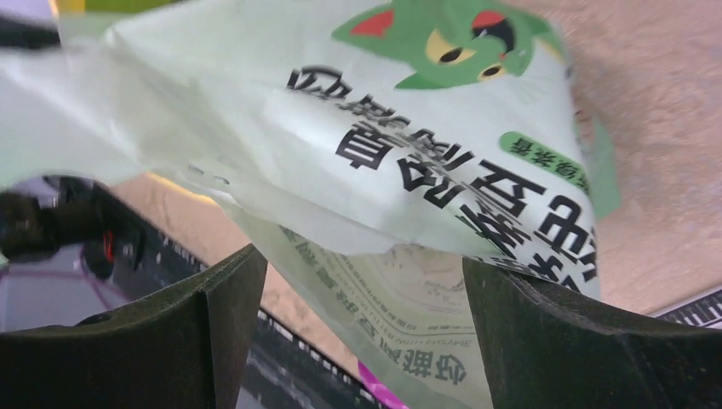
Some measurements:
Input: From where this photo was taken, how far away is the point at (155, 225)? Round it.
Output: Approximately 50 cm.
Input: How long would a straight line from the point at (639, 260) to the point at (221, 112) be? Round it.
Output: Just about 29 cm.
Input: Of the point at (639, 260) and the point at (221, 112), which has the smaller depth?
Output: The point at (221, 112), by the look of it.
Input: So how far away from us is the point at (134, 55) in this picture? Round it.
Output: About 13 cm from the camera.
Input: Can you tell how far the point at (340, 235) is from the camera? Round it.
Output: I'd estimate 12 cm.
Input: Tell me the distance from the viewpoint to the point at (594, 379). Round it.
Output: Close to 6 cm.
